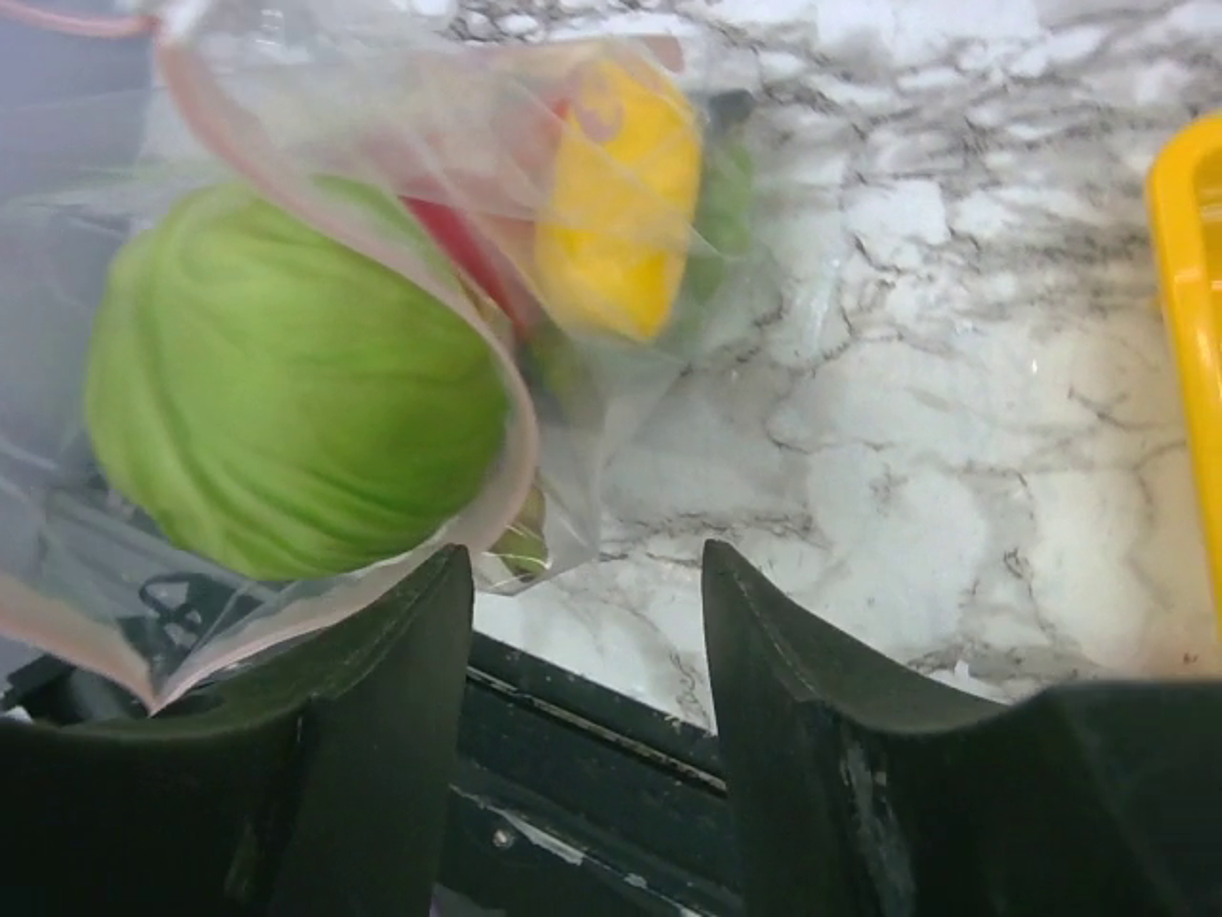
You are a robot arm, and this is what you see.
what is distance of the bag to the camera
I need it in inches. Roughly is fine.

The range from the camera to the bag is 6 inches.

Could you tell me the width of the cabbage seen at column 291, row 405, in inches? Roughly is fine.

A gripper closing on the cabbage seen at column 291, row 405 needs an opening of about 4 inches.

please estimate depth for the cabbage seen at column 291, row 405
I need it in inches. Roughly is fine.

The picture puts the cabbage seen at column 291, row 405 at a depth of 6 inches.

